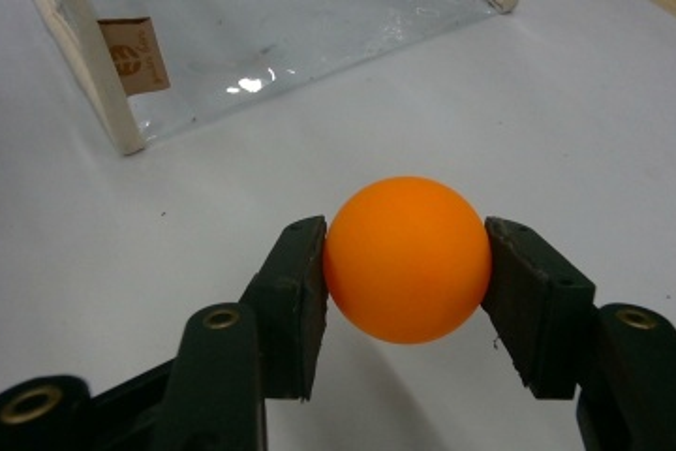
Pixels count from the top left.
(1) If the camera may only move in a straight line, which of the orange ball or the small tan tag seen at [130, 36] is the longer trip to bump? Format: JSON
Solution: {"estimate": "the small tan tag"}
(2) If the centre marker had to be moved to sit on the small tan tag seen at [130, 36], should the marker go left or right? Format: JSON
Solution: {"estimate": "left"}
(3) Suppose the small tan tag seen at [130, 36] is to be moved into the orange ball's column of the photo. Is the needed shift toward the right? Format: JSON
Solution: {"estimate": "yes"}
